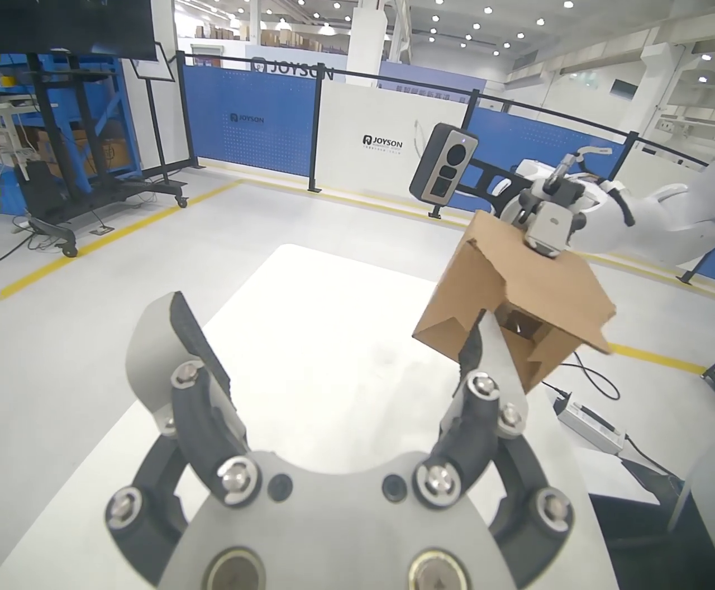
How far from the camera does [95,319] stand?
3.814 ft

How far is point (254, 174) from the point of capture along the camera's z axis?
3.186 metres

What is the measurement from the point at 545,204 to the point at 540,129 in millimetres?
3058

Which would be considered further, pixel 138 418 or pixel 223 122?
pixel 223 122

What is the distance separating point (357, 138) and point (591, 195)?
2878mm

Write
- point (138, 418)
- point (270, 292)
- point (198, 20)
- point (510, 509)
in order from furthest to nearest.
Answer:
point (198, 20) → point (270, 292) → point (138, 418) → point (510, 509)

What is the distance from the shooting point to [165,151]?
9.142 feet

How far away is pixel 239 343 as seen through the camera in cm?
42.4

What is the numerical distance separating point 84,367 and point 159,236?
1146mm

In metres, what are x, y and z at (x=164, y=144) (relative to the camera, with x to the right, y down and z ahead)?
(-1.907, -1.666, 2.757)

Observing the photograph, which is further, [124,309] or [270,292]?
[124,309]

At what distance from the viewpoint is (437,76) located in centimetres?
301.9

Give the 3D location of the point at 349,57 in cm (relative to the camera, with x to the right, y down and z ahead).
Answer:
(10.8, -325.7, 343.9)

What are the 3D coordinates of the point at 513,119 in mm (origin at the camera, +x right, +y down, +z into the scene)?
(1545, -1621, 2292)

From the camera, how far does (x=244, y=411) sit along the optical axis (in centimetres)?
34.0

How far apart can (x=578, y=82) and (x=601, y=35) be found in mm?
934

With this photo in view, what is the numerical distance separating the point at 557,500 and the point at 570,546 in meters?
0.377

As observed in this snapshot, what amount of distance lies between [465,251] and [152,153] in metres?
3.511

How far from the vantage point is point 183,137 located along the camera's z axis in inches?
118.09

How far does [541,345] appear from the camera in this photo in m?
0.148

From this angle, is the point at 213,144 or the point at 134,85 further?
the point at 213,144

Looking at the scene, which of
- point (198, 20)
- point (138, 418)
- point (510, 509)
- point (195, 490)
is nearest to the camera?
point (510, 509)

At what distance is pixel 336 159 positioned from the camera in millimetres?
2877
